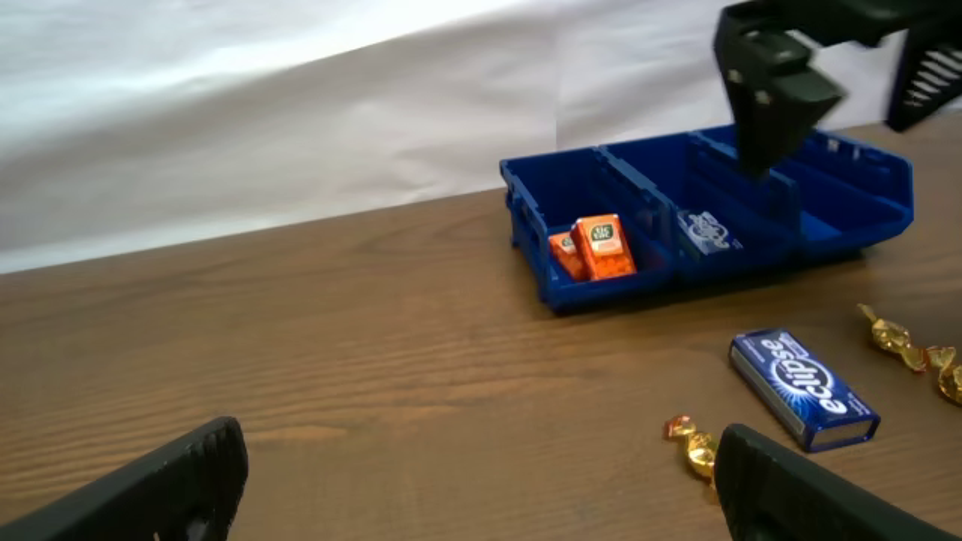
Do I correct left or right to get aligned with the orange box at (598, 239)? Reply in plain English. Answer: Aligning the TCP with the orange box at (598, 239) requires a shift to the right.
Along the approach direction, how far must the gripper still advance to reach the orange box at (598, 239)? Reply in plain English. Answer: The orange box at (598, 239) lies ahead of the gripper tips, along the gripper axis, by 300mm.
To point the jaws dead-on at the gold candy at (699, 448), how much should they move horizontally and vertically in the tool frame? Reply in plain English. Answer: The alignment correction needed for the gold candy at (699, 448) in the gripper's own frame is 117mm to the right and 131mm down.
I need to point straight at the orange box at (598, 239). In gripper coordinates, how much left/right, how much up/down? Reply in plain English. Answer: To line the gripper up with the orange box at (598, 239) in its own frame, it should move 84mm to the right and 79mm down.
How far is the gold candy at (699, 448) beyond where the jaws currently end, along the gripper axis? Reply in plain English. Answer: In the pointing direction, the distance still to close between the jaws and the gold candy at (699, 448) is 131mm.
